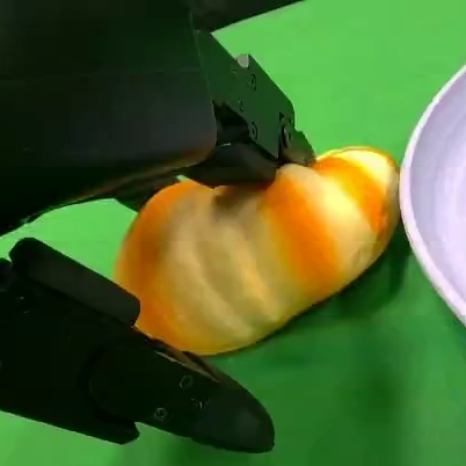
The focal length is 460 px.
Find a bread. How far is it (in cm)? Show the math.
Location: (242, 261)
Edges: (248, 185), (278, 328)
Apparent size = √((278 - 248)² + (328 - 185)²) = 146 px
Actual size ≈ 4.5 cm
Depth = focal length · actual size / apparent size = 460 · 4.5 / 146 = 14.2 cm
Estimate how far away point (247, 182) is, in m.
0.131
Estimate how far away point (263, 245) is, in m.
0.132
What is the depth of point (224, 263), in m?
0.136
